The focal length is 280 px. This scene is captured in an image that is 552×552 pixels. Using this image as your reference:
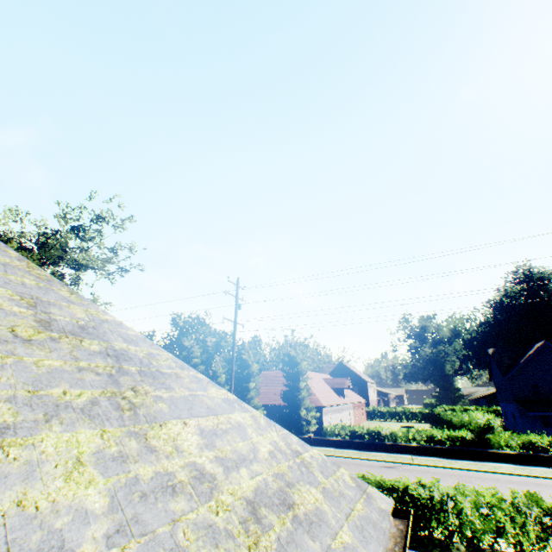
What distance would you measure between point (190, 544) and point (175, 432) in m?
0.83

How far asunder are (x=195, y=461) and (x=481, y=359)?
237 feet

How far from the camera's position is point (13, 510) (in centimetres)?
118

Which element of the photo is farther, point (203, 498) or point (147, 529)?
point (203, 498)

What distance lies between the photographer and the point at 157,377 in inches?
110

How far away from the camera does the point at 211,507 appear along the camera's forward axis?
1.81 m

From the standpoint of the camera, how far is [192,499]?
1776 mm

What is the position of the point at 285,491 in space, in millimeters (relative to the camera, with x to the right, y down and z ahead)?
(80, 1896, 2432)

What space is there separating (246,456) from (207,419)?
49 centimetres

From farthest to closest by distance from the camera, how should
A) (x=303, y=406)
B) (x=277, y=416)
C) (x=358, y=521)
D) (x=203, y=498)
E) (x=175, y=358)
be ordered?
(x=277, y=416)
(x=303, y=406)
(x=175, y=358)
(x=358, y=521)
(x=203, y=498)

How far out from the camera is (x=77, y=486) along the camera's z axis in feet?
4.66

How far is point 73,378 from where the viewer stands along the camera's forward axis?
2078mm

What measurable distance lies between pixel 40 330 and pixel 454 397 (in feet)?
317

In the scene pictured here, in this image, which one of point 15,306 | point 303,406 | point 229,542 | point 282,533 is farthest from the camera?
point 303,406

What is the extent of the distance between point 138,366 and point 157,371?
21 cm

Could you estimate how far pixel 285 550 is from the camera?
187 centimetres

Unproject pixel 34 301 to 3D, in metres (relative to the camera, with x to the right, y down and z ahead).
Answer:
(-2.32, 0.24, 2.65)

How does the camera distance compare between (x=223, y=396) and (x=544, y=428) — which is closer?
(x=223, y=396)

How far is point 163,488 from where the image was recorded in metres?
1.72

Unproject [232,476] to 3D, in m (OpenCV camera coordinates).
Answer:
(-0.35, 1.59, 2.19)

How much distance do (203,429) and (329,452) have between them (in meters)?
25.5

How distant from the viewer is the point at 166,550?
1412 mm

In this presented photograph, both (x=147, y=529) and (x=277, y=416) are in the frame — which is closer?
(x=147, y=529)
